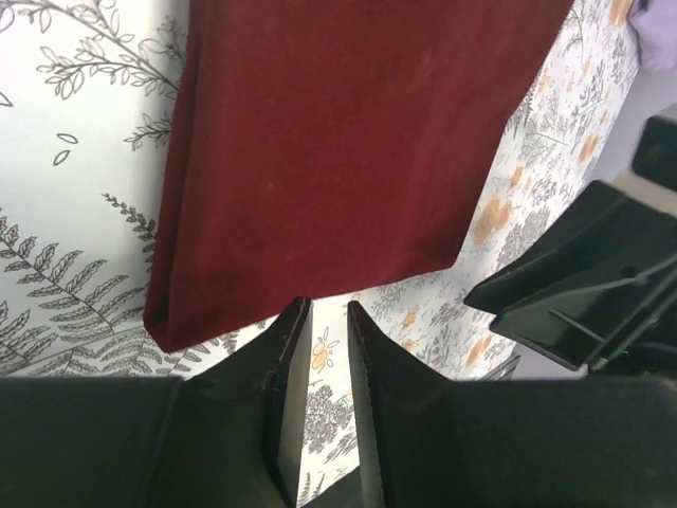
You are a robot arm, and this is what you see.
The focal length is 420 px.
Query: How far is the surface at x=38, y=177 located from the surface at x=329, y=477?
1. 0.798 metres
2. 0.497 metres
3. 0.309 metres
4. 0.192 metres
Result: 3.
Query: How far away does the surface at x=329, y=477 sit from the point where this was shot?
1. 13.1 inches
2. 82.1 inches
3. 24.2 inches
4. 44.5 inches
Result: 1.
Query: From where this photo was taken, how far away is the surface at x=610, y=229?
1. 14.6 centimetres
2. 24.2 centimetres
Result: 2.
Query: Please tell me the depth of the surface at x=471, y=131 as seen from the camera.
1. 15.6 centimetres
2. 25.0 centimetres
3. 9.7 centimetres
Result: 2.
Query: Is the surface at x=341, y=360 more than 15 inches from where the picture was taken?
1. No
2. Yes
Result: 1.
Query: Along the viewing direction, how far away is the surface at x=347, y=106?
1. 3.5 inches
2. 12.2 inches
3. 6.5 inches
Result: 3.
